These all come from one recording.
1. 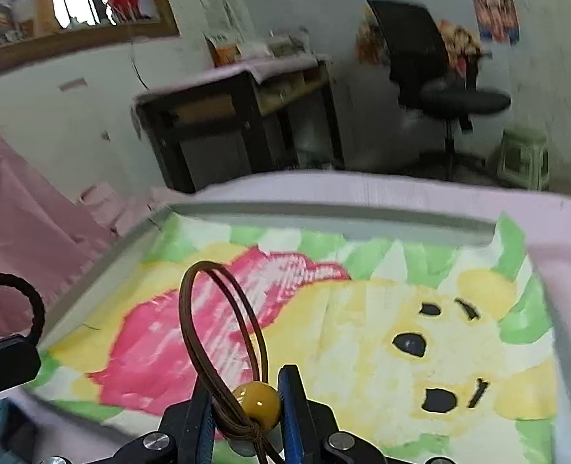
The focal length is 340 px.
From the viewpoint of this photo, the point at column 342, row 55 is 174.7 centimeters away.
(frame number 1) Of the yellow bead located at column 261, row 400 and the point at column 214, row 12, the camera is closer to the yellow bead located at column 261, row 400.
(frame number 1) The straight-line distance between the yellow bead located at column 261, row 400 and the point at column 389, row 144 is 202.4 centimeters.
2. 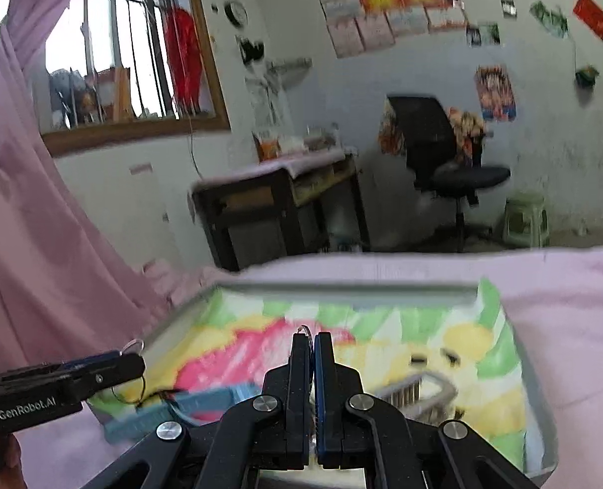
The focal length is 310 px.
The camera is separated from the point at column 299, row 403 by 7.8 centimeters.
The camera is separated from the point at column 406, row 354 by 25.7 centimeters.
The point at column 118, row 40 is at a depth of 81.6 centimeters.
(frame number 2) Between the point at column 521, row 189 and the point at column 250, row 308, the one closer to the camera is the point at column 250, row 308.
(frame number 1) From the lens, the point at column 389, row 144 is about 192.9 centimeters away.
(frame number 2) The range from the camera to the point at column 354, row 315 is 33.8 centimeters.
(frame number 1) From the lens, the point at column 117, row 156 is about 89.0 centimeters away.
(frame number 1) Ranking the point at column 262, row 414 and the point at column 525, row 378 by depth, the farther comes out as the point at column 525, row 378.
